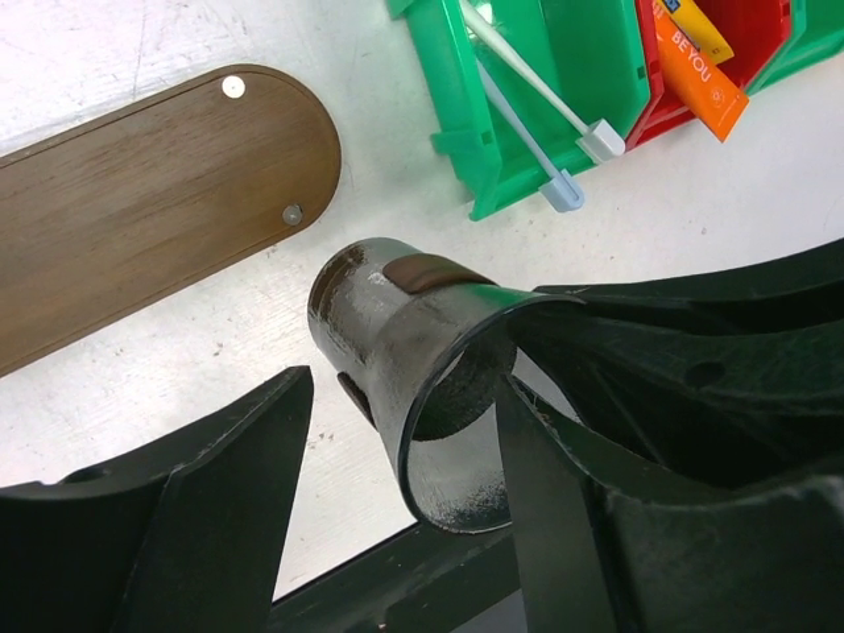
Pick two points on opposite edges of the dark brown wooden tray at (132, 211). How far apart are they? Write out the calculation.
Actual size ≈ 10.0 cm
Edge pixels: (102, 116), (185, 286)
Apparent size = √((185 - 102)² + (286 - 116)²) = 189 px
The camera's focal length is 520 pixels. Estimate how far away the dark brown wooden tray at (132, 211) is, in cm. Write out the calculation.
Distance from the camera = focal length × actual size / apparent size = 520 × 10.0 / 189 = 27.5 cm
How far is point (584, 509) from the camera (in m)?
0.067
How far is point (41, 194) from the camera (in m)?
0.274
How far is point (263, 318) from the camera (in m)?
0.358
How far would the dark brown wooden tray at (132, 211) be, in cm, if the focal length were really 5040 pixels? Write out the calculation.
Distance from the camera = focal length × actual size / apparent size = 5040 × 10.0 / 189 = 266.7 cm
